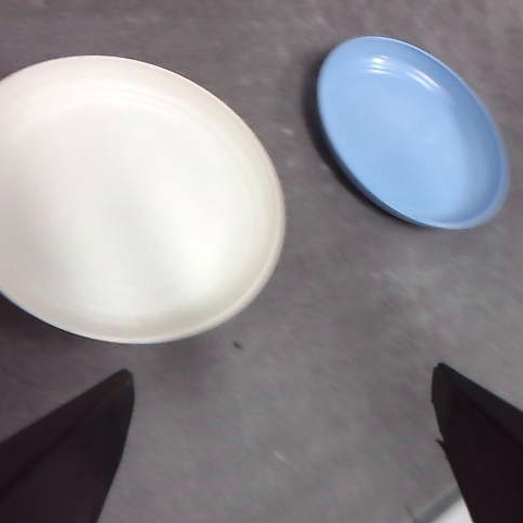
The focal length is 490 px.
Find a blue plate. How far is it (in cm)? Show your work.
Position in the image: (412, 130)
Opposite edges: (328, 53), (491, 216)
Span in pixels = √((491 - 328)² + (216 - 53)²) = 231 px
True span ≈ 20.7 cm
Depth = focal length · true span / span in pixels = 490 · 20.7 / 231 = 43.9 cm
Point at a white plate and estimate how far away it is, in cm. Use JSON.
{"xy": [113, 196], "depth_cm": 33.3}
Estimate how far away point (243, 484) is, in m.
0.30
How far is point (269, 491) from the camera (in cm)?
30.4
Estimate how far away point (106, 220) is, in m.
0.33
